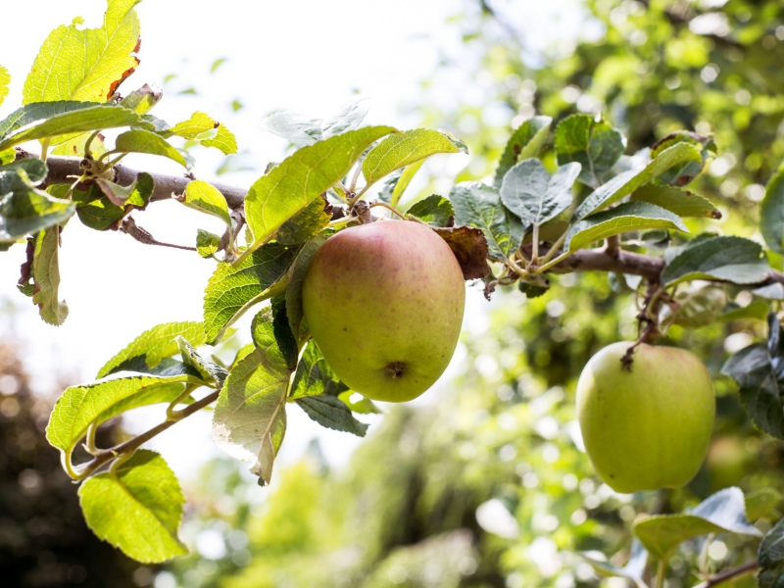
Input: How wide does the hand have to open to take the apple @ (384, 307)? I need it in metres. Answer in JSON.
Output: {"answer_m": 0.068}
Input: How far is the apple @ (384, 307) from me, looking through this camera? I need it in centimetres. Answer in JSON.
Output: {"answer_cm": 42.0}
